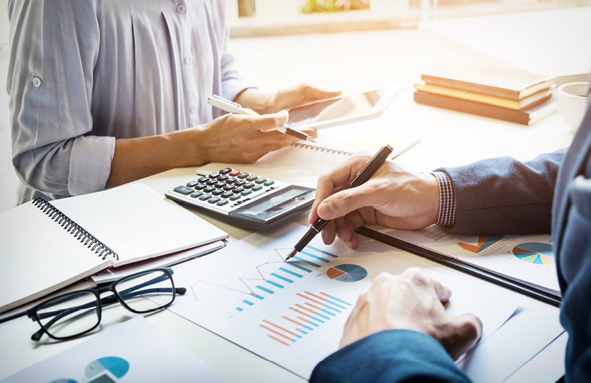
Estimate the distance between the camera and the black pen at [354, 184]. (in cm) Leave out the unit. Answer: 59
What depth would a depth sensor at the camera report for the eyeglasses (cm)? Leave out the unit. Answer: 50
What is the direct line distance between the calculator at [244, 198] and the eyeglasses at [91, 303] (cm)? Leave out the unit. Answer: 19
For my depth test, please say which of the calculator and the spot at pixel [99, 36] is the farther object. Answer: spot at pixel [99, 36]
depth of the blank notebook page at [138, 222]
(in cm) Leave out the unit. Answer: 61
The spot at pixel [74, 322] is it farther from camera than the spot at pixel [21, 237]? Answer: No
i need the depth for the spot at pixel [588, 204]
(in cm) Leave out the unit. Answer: 37
